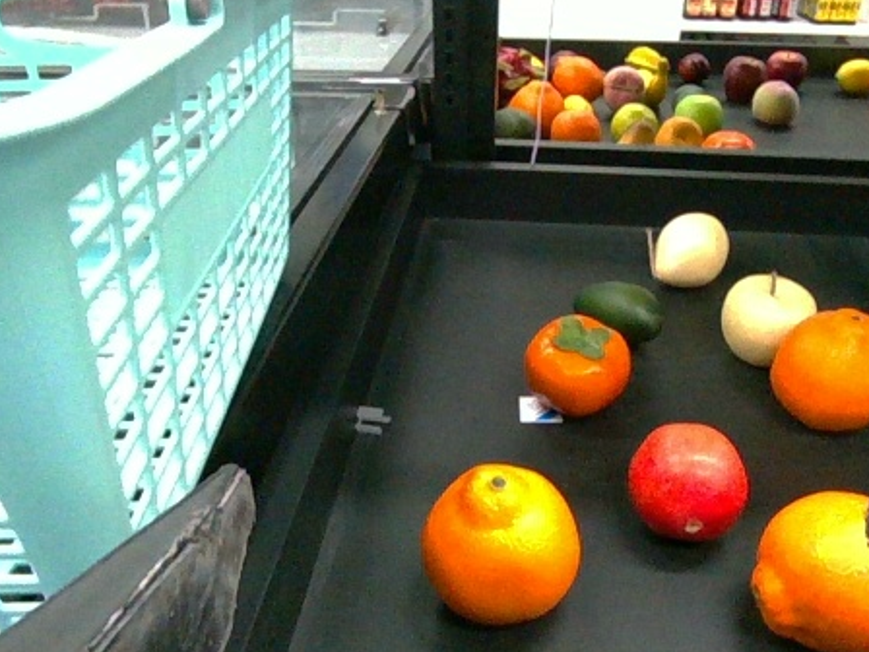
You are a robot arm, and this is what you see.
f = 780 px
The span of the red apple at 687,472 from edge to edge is 3.2 in.
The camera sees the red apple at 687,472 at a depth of 20.4 in.
